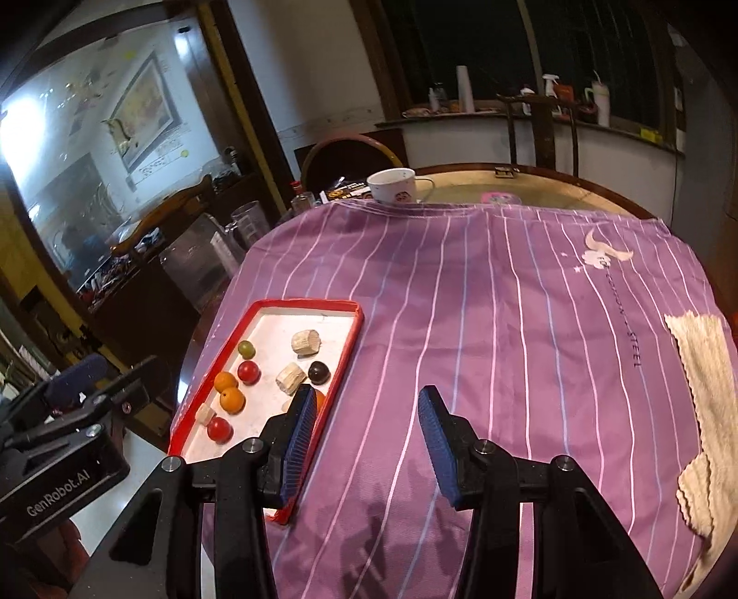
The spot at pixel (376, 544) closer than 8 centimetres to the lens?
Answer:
Nope
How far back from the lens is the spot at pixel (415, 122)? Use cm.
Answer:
Roughly 134.7 centimetres
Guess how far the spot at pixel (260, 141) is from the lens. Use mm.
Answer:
Roughly 1498 millimetres
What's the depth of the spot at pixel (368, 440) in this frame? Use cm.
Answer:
Roughly 28.1 centimetres
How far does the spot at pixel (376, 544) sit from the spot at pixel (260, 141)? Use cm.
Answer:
Roughly 201.0 centimetres
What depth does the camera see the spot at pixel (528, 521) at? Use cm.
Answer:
Roughly 17.1 centimetres
